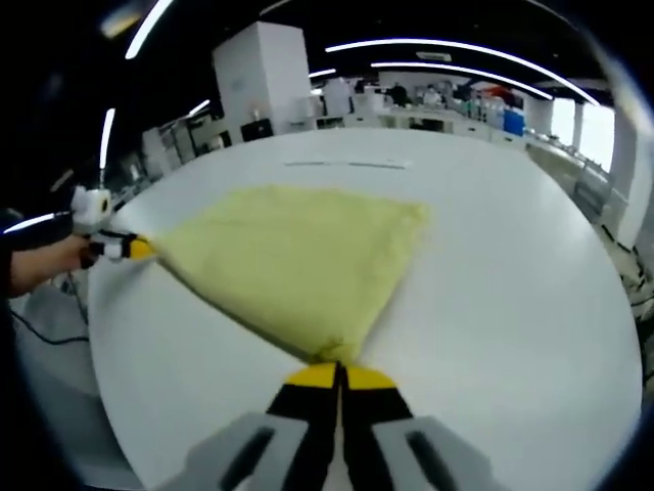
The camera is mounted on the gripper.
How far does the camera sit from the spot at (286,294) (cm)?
Seen from the camera, the spot at (286,294) lies at a depth of 15.7 cm.
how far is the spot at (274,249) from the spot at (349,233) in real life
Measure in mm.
The distance from the spot at (349,233) to the spot at (274,249) is 74 mm.
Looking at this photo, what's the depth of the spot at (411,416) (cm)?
Seen from the camera, the spot at (411,416) lies at a depth of 6.1 cm.
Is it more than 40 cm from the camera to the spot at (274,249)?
no
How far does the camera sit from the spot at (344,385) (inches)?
The spot at (344,385) has a depth from the camera of 3.7 in.
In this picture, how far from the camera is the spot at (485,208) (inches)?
The camera is separated from the spot at (485,208) by 9.5 in.
